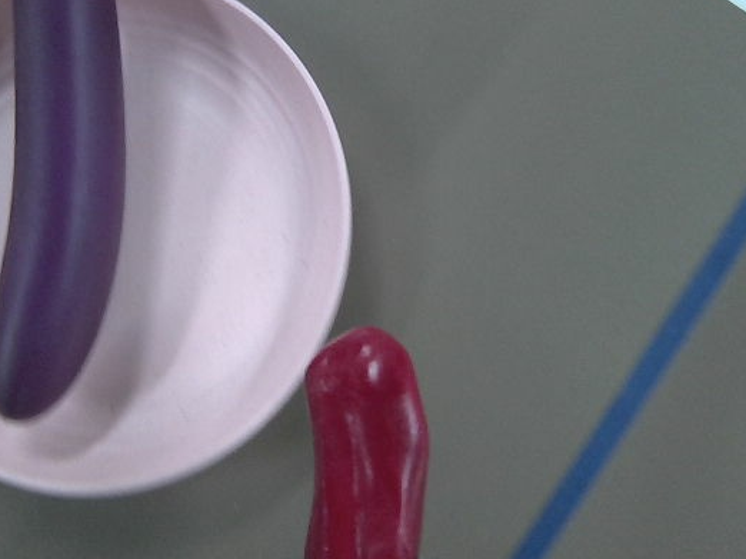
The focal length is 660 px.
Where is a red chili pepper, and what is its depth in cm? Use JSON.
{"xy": [369, 425], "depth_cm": 13.9}
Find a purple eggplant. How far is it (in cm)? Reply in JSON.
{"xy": [67, 159], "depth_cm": 23.6}
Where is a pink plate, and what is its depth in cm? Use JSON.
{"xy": [236, 246], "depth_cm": 26.9}
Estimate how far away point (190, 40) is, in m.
0.28
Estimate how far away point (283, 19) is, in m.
0.29
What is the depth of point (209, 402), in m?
0.25
